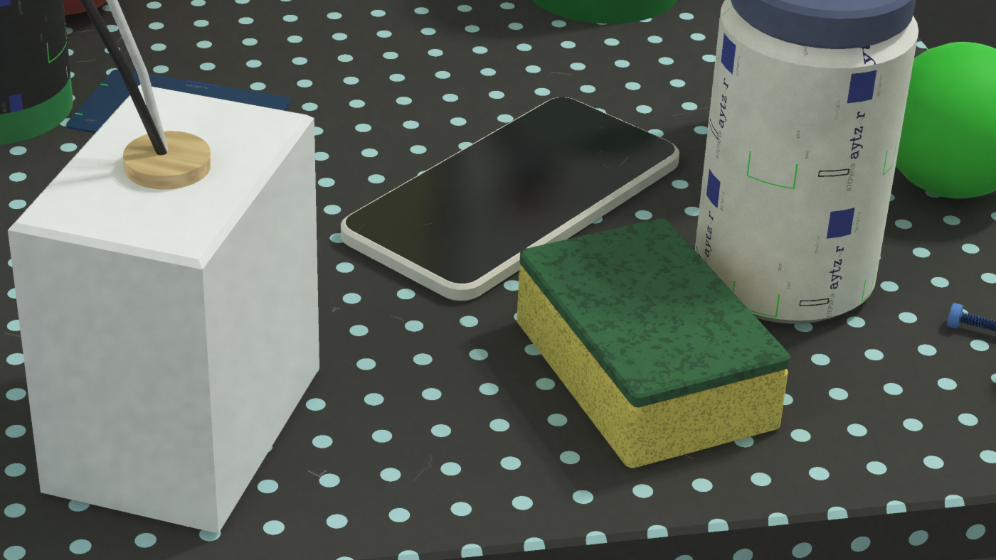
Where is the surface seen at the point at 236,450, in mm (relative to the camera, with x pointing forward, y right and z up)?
(678, -87, -57)

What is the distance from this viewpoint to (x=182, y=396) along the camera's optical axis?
64.6 centimetres

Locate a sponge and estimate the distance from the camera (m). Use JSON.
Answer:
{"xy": [651, 342], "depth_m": 0.717}

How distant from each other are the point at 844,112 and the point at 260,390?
22.9 cm

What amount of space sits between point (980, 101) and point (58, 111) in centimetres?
39.1

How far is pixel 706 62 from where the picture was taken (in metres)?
0.956

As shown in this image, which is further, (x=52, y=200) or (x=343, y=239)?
(x=343, y=239)

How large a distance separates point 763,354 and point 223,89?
1.044ft

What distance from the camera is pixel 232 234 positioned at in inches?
24.99

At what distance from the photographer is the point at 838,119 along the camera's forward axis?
72.8 cm

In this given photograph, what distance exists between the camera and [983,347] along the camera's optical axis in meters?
0.779

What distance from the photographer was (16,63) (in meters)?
0.857

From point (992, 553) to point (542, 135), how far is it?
27.3 cm

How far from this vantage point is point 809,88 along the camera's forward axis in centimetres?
72.1

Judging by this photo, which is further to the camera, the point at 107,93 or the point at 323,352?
the point at 107,93

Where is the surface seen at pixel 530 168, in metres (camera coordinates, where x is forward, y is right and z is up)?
(0.858, 0.014, 0.047)

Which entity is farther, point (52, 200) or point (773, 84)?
point (773, 84)

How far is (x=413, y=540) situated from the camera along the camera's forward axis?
0.679 m

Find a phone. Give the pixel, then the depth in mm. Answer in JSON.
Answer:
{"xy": [508, 197], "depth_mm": 839}
